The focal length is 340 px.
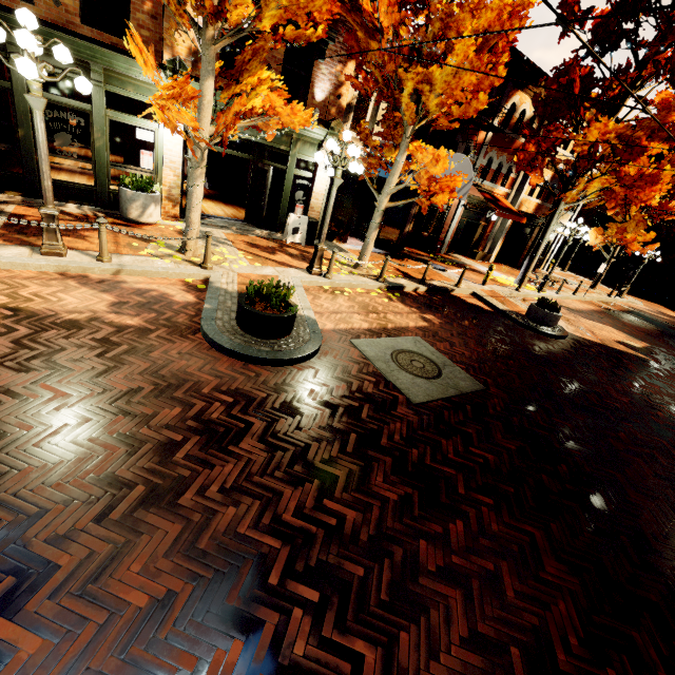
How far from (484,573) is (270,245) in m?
10.5

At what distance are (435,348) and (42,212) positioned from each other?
817 centimetres

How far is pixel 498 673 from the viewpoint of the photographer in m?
2.62

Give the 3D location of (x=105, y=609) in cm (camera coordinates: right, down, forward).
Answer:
(-161, 189, 235)

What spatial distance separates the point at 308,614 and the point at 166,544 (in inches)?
50.6

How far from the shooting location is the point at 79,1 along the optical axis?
304 inches

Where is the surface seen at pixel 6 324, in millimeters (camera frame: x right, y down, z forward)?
(-4565, -182, 4660)

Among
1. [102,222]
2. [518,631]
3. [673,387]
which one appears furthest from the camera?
[673,387]

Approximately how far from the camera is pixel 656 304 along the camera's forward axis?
89.2ft

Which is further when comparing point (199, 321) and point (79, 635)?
point (199, 321)

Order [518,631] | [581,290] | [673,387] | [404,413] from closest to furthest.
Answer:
1. [518,631]
2. [404,413]
3. [673,387]
4. [581,290]

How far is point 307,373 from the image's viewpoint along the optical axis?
18.1ft

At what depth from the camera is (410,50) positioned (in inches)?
309

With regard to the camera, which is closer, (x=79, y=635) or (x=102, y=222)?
(x=79, y=635)

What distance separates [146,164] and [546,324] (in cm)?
1349

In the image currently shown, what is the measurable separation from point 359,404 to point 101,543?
3378 mm

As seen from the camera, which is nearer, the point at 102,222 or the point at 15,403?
the point at 15,403

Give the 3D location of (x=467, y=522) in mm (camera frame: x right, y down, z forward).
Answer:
(1462, 2077, 3787)

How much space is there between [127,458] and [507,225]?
23.0 m

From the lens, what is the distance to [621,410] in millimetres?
7484

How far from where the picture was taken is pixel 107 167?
9.41 m

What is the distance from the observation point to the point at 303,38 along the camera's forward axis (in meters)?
7.00

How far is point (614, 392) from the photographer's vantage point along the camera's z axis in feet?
27.2
